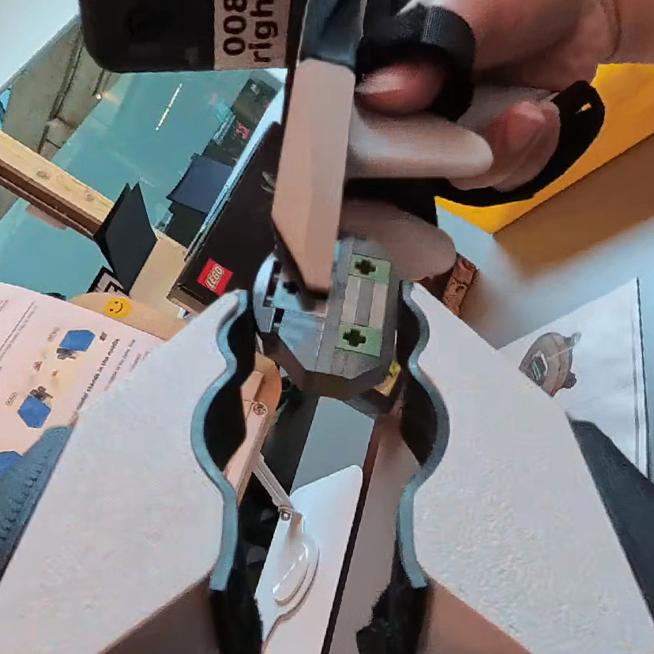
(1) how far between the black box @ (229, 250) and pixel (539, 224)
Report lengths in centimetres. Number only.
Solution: 30.4
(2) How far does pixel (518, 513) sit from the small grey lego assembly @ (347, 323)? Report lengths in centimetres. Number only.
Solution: 7.1
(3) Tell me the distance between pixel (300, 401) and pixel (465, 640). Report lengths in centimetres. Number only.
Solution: 120.3
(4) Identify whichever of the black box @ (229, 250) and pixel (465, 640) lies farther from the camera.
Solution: black box @ (229, 250)
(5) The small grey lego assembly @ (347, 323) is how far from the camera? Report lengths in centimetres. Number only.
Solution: 14.3
